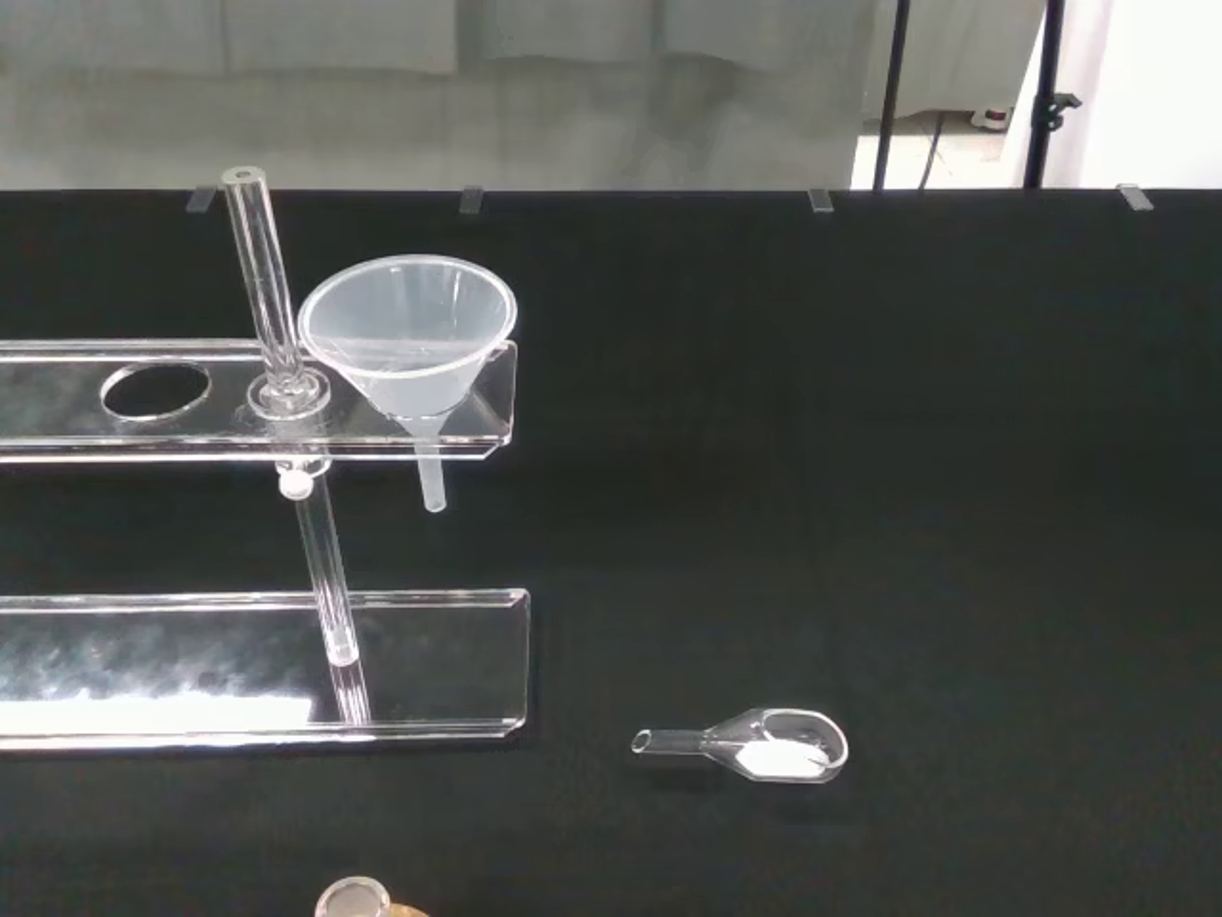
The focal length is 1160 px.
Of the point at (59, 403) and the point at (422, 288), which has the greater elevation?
The point at (422, 288)
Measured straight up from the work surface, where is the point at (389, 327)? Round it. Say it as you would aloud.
Twenty centimetres
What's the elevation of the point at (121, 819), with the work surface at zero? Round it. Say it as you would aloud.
Zero centimetres
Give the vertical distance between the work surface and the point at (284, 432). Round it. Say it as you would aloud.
Eighteen centimetres
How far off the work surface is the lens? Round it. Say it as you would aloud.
Fifty centimetres
